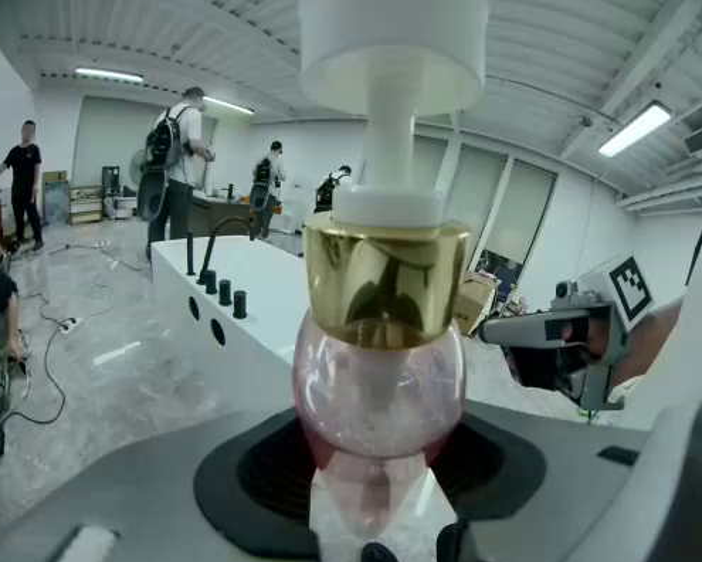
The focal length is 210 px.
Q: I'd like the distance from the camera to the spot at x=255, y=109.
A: 416 centimeters.
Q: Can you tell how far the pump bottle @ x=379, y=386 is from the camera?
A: 6 centimeters.
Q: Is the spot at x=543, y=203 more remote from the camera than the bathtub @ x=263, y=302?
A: Yep.
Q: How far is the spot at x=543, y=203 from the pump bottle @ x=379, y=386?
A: 430 centimeters.
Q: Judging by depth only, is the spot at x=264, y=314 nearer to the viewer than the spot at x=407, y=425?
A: Nope.
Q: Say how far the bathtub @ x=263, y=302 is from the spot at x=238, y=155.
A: 603 centimeters.
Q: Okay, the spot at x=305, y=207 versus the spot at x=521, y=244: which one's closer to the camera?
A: The spot at x=521, y=244.
